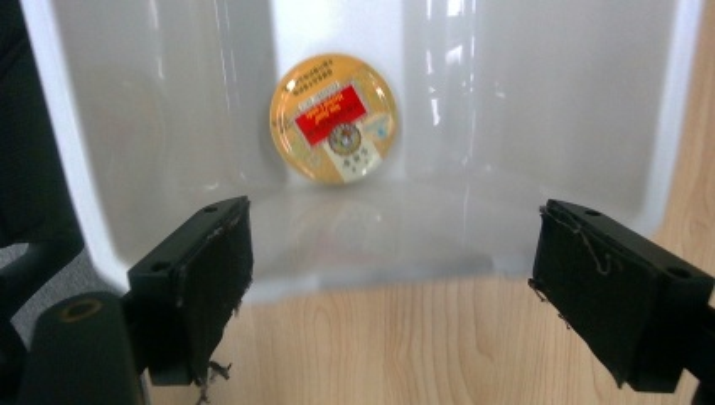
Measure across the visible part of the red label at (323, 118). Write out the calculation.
True size: about 3.8 cm
Endpoints: (302, 132), (358, 98)
Size in pixels = sqrt((358 - 302)^2 + (132 - 98)^2) = 66 px
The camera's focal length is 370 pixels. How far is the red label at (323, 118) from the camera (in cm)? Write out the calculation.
Depth = focal length * true size / size in pixels = 370 * 3.8 / 66 = 21.3 cm
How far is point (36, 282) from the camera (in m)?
0.382
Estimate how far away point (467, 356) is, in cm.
28.3
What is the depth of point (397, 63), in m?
0.226
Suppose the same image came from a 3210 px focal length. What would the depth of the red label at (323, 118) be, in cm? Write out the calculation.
Depth = focal length * true size / size in pixels = 3210 * 3.8 / 66 = 184.8 cm
